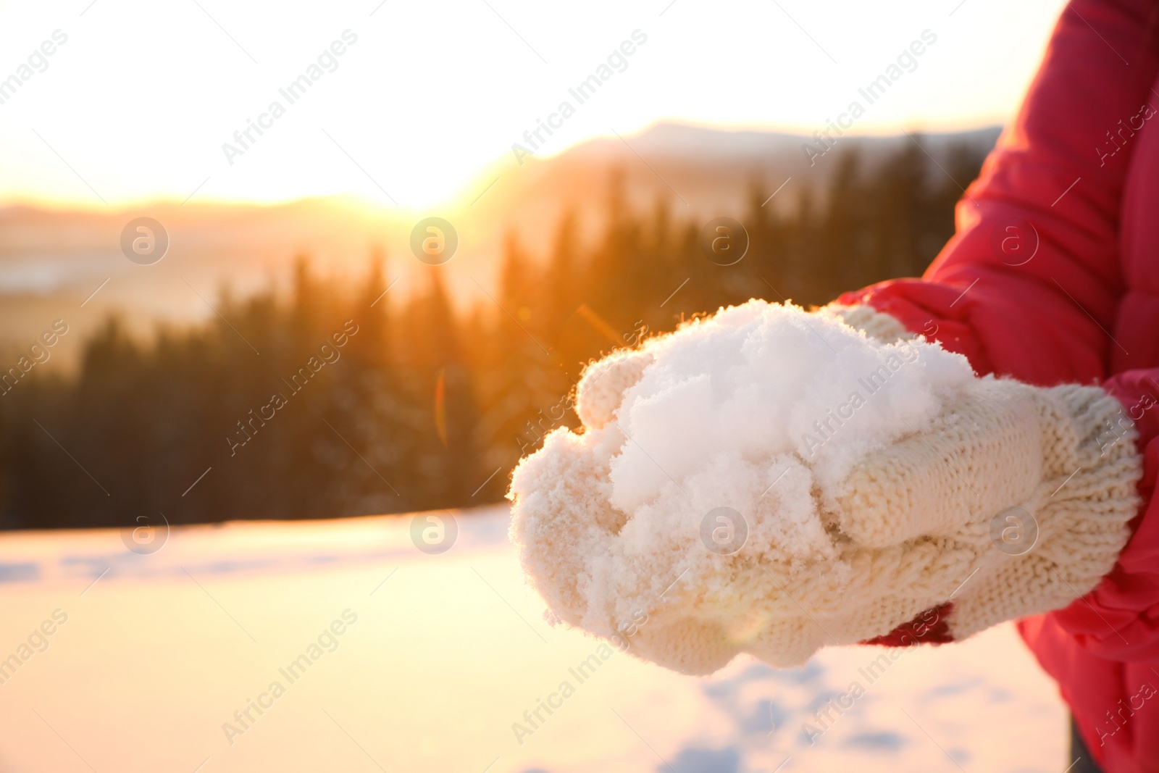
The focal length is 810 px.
How much jaw opening does the white knitted mitten seen at (858, 533) require? Use a full sentence.

Measured across, the white knitted mitten seen at (858, 533) comes to 0.115 meters.

width check, the pile of snow vs 0.082 meters: is it wider
(yes/no)

yes

